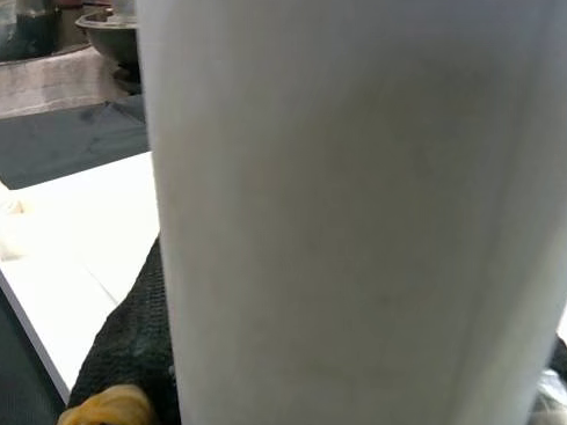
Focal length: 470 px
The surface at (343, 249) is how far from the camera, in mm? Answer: Approximately 50 mm
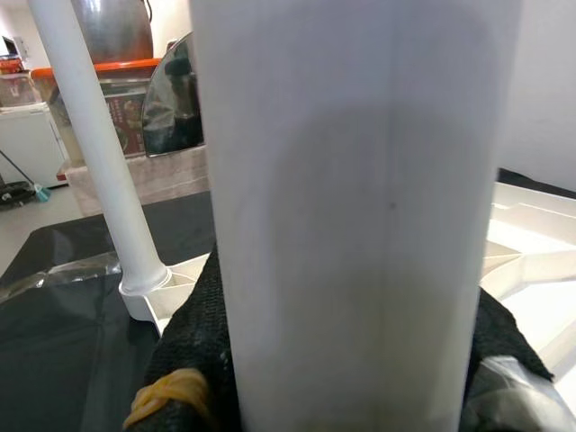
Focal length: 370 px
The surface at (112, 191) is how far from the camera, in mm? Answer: Approximately 295 mm
